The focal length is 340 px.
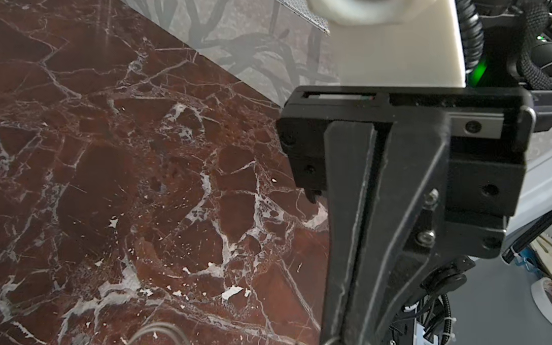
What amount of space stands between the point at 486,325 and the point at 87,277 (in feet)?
1.929

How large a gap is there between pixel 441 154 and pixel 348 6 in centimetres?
5.5

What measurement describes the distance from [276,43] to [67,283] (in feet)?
1.798

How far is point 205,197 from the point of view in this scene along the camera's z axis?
1.647 feet

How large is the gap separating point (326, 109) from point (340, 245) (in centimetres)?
5.8

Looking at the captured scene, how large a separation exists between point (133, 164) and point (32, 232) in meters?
0.138

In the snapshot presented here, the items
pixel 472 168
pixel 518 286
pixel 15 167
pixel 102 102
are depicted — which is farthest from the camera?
pixel 518 286

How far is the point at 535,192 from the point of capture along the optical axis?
0.355 metres

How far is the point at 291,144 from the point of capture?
0.508 feet

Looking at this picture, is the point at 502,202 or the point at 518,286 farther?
the point at 518,286

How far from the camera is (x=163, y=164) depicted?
1.674 ft

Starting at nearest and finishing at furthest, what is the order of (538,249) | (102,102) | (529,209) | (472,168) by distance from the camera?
(472,168) → (529,209) → (102,102) → (538,249)

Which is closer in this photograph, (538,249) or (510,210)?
(510,210)

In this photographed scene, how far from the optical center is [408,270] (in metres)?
0.134

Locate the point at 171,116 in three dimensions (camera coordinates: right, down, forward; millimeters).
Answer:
(-166, -85, 579)

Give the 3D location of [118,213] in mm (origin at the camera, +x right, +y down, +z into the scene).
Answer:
(-186, 46, 437)

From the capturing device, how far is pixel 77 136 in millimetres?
489

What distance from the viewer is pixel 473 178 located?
134 mm

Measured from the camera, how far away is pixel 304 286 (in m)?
0.465

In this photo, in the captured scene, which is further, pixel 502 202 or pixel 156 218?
pixel 156 218

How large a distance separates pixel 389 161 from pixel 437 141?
0.058 ft

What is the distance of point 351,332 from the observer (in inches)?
3.81

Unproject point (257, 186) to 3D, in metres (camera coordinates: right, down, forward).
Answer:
(-0.025, 0.021, 0.552)
